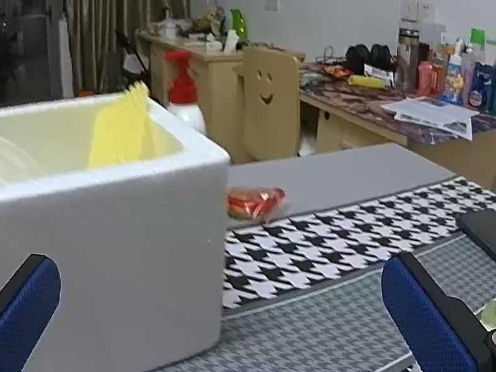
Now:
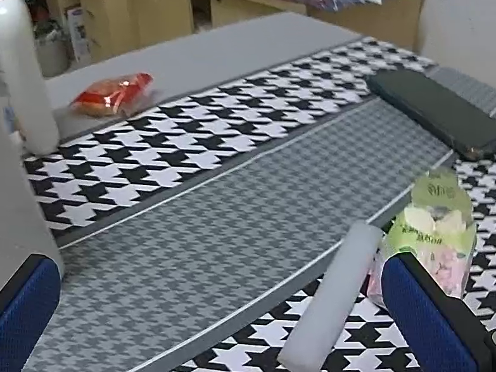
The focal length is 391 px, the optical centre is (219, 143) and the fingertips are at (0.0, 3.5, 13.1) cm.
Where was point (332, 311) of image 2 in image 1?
out of view
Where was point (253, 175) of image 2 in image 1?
[365, 288]
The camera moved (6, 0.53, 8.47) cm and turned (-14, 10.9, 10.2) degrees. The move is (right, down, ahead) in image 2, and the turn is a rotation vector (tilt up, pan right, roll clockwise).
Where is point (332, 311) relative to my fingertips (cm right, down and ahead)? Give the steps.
Same point in image 1: out of view, so can't triangulate
Estimated depth ≈ 18.5 cm
Right of the camera ≈ 5.9 cm
Down from the camera ≈ 8.8 cm
Offset = (right, down, depth) − fingertips = (5.9, 8.8, 18.5) − (0.0, 3.5, 13.1) = (5.9, 5.3, 5.4) cm
Between the fingers? no
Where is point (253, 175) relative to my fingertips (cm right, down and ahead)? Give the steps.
Same point in image 1: (365, 288)
Lens distortion: too large to triangulate
Estimated depth ≈ 29.7 cm
Right of the camera = (x − centre x) × depth ÷ focal length = (253 − 219) × 29.7 ÷ 391 = 2.6 cm
Down from the camera = (y − centre y) × depth ÷ focal length = (175 − 143) × 29.7 ÷ 391 = 2.4 cm
Offset = (right, down, depth) − fingertips = (2.6, 2.4, 29.7) − (0.0, 3.5, 13.1) = (2.6, -1.1, 16.6) cm
Between the fingers? no
